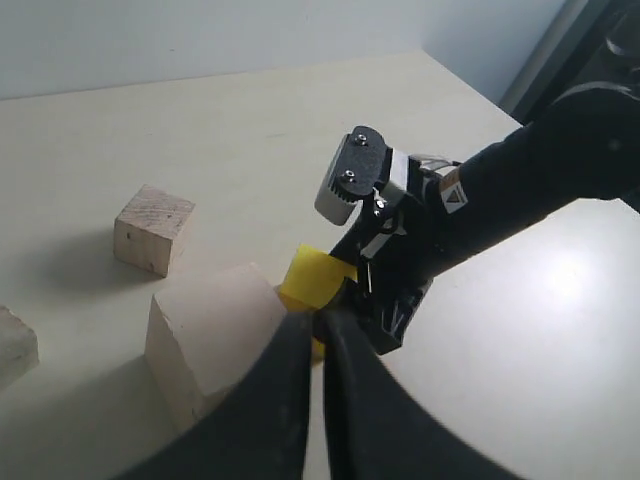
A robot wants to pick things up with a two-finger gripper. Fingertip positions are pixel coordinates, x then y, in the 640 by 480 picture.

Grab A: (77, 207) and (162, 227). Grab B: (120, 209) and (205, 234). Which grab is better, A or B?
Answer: B

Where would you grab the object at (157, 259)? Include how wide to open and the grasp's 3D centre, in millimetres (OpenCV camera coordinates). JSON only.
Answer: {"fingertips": [[111, 214], [190, 268]], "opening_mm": 88, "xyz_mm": [-147, 20, 432]}

